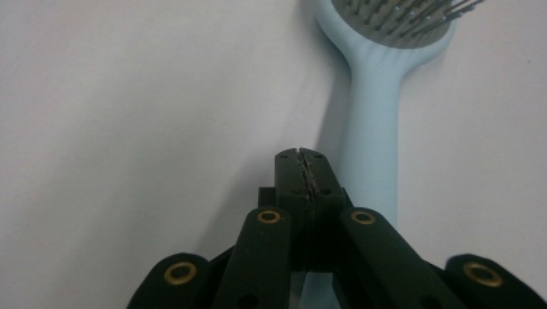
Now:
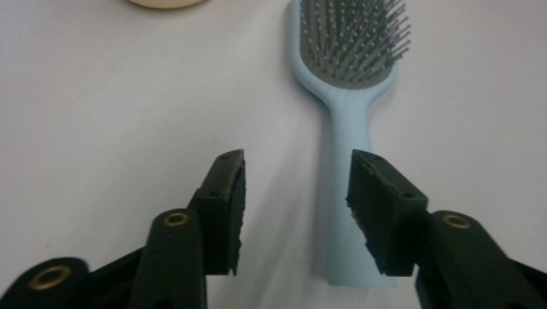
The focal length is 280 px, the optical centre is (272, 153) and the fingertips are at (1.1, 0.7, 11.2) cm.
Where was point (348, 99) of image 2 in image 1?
[384, 60]
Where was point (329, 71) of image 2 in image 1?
[363, 15]
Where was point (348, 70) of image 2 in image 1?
[390, 16]
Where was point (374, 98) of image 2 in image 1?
[418, 64]
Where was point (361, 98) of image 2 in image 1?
[401, 61]
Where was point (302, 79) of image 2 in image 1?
[324, 22]
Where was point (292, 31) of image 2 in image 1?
out of view
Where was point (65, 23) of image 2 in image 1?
out of view
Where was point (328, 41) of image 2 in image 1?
out of view
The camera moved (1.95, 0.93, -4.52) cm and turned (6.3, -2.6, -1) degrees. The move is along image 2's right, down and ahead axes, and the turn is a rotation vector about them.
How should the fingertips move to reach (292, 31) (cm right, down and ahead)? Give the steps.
Match in image 1: out of view, so can't triangulate
Depth ≈ 19.9 cm
Right of the camera = (x - centre x) * depth / focal length = (292 - 272) * 19.9 / 280 = 1.4 cm
Down from the camera = (y - centre y) * depth / focal length = (31 - 153) * 19.9 / 280 = -8.7 cm
From the fingertips = (right, down, depth) - fingertips = (1.4, -8.7, 19.9) - (1.1, 0.7, 11.2) = (0.3, -9.4, 8.7) cm
Between the fingers? no
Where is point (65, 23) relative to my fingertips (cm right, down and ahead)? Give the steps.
Match in image 1: out of view, so can't triangulate
Depth ≈ 20.9 cm
Right of the camera ≈ -15.6 cm
Down from the camera ≈ -9.9 cm
From the fingertips = (right, down, depth) - fingertips = (-15.6, -9.9, 20.9) - (1.1, 0.7, 11.2) = (-16.7, -10.6, 9.7) cm
Between the fingers? no
